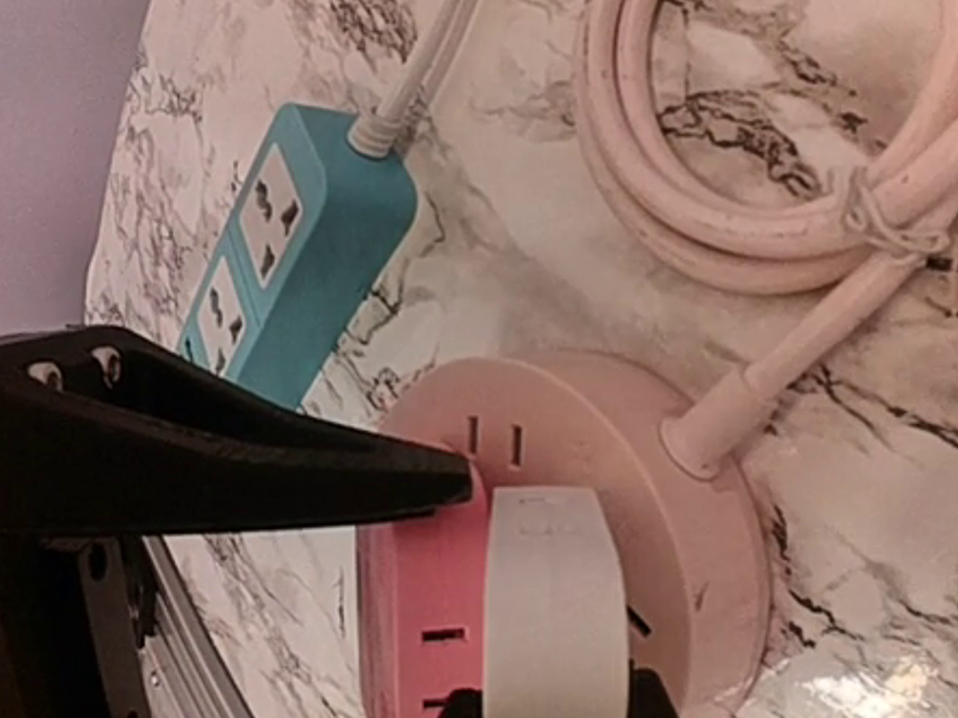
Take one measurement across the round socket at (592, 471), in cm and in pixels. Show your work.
Actual size: about 7.8 cm
Edges: (478, 359), (764, 639)
Size in pixels = sqrt((764 - 478)^2 + (639 - 359)^2) = 400 px
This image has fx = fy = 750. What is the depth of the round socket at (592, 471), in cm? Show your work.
Distance from the camera = focal length * actual size / size in pixels = 750 * 7.8 / 400 = 14.6 cm
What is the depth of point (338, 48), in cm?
25.0
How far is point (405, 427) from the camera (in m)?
0.17
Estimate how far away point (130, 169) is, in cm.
44.7
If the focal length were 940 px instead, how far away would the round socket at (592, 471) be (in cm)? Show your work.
Distance from the camera = focal length * actual size / size in pixels = 940 * 7.8 / 400 = 18.3 cm
